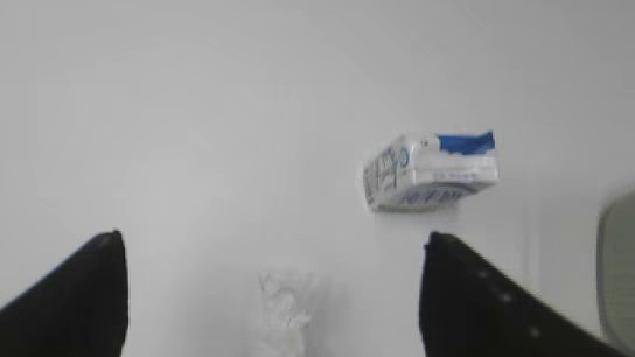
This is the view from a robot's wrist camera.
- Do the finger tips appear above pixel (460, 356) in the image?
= yes
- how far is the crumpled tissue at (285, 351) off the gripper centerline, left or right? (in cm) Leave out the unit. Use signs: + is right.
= +1.3
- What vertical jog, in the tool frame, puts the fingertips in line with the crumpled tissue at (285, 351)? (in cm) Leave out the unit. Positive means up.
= -23.2
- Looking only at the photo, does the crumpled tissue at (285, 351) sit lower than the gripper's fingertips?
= yes
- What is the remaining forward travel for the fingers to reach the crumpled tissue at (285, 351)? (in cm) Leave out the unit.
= 22.9
